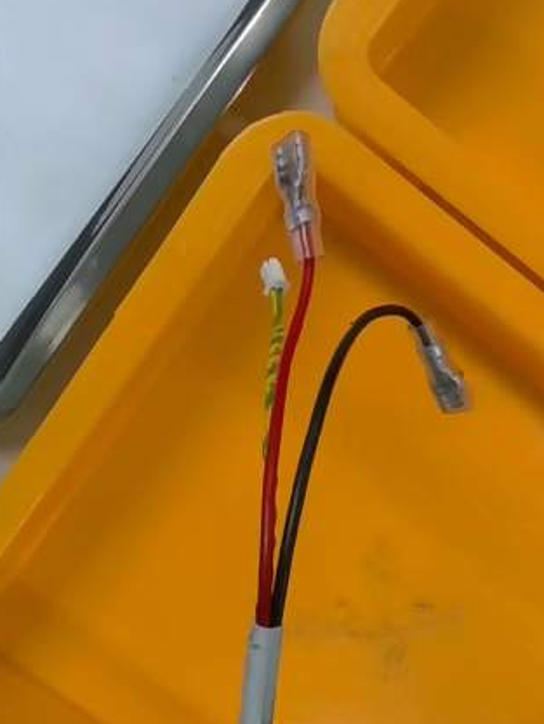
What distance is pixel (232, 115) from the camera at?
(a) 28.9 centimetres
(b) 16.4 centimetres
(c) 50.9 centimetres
a

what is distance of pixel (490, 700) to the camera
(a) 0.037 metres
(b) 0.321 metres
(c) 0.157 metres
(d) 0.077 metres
b

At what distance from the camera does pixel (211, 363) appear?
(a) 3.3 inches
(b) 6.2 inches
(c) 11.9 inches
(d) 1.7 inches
c

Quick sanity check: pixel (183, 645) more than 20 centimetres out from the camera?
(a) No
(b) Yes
b

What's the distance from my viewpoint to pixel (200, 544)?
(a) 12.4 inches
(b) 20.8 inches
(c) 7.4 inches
a

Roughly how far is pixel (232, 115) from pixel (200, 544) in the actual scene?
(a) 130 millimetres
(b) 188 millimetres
b

